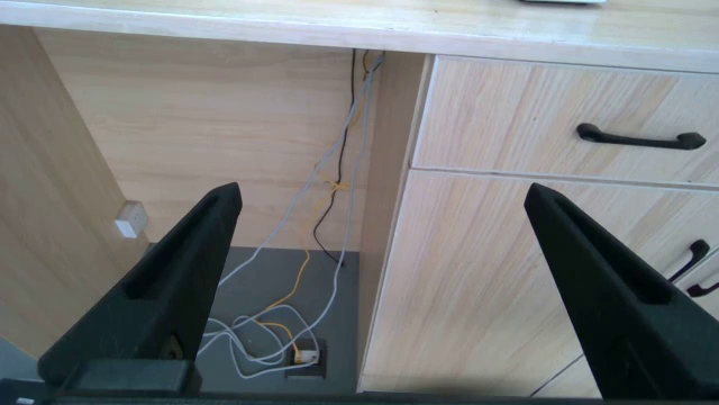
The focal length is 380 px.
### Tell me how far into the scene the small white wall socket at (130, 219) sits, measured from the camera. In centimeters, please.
Depth: 115.6 centimeters.

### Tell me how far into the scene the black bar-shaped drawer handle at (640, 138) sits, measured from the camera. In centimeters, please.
Depth: 36.3 centimeters.

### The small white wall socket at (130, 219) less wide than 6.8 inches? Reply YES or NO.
YES

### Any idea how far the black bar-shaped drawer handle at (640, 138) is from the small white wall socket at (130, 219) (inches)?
They're about 49.4 inches apart.

